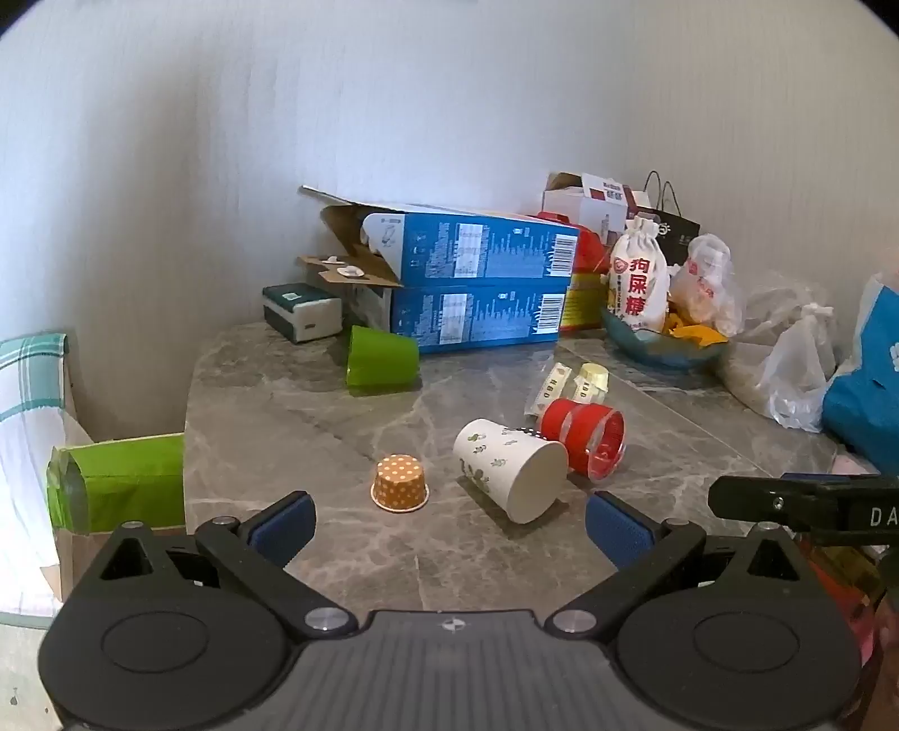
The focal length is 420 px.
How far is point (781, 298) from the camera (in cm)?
58.1
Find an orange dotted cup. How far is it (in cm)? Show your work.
Position in the image: (398, 488)
Opposite edges: (400, 454), (400, 512)
Apparent span = 512 - 454 = 58 px
Actual span ~ 4.8 cm
Distance = focal length * actual span / apparent span = 420 * 4.8 / 58 = 34.8 cm
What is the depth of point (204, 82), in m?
0.445
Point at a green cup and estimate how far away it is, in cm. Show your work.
Position in the image: (382, 359)
Opposite edges: (380, 389), (386, 332)
Apparent span = sqrt((386 - 380)**2 + (389 - 332)**2) = 57 px
Actual span ~ 6.8 cm
Distance = focal length * actual span / apparent span = 420 * 6.8 / 57 = 50.1 cm
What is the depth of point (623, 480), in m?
0.385
